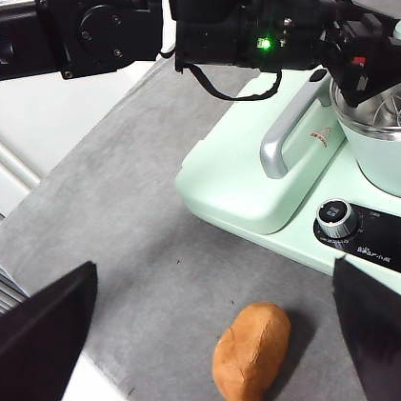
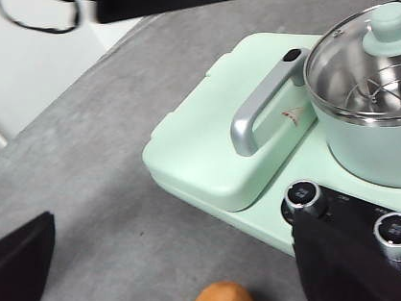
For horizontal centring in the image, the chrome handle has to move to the left.
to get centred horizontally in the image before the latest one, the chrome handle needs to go left.
